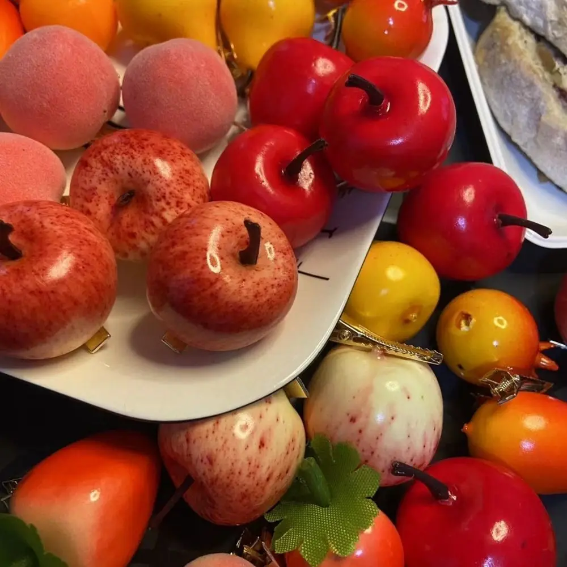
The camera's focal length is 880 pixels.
Q1. Find the distance between the speckled pink apple at [236, 458] and the camera. (in inches) Digits only.
A1. 8.4

Q2. How long is the cream colored apple at [377, 407] in reality? (in inches) Digits only.
A2. 1.5

Q3. What would you say the width of the red apple at [466, 220] is? (in inches) Digits only.
A3. 1.3

Q4. Grasp planning: width of the speckled pink apple at [236, 458]? (in inches) Digits only.
A4. 1.3

